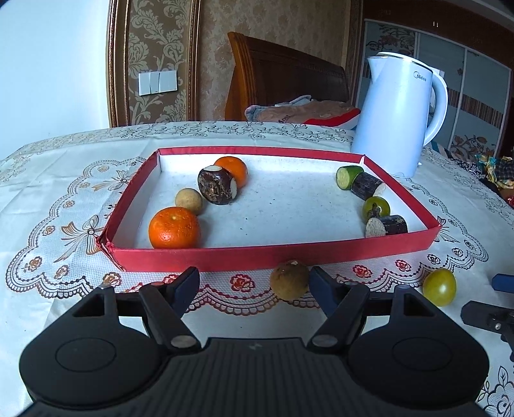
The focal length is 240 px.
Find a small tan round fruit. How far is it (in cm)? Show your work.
Pixel: (188, 199)
Edge pixels: (177, 194), (202, 205)
Size in pixels = sqrt((202 - 177)**2 + (205 - 194)**2) = 27 px
Actual size ~ 2.7 cm
Depth = focal length * actual size / size in pixels = 240 * 2.7 / 27 = 24.0 cm
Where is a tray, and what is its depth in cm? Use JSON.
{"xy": [291, 212], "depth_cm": 25.9}
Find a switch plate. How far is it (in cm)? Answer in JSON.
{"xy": [166, 77], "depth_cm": 80.1}
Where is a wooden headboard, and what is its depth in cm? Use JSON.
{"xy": [272, 74], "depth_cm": 121.9}
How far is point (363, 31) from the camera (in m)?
2.490
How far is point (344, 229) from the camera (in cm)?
24.0
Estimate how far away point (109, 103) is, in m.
0.664
